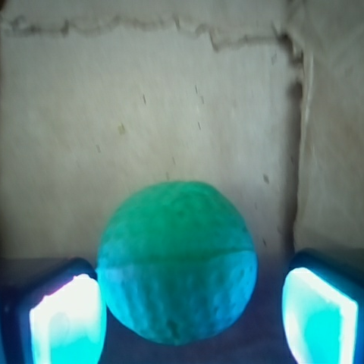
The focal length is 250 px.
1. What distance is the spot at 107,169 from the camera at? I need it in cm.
Approximately 8.0 cm
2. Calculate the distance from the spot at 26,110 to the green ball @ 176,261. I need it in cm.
Approximately 6.6 cm
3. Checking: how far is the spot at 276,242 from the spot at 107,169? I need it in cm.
Approximately 6.0 cm
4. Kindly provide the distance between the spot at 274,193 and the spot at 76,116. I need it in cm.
Approximately 6.9 cm
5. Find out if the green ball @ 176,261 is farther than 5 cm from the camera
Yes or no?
Yes
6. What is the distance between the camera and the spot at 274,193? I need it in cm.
Approximately 8.1 cm
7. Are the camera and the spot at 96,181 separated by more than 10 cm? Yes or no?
No
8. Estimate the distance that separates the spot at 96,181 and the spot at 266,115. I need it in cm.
Approximately 5.9 cm
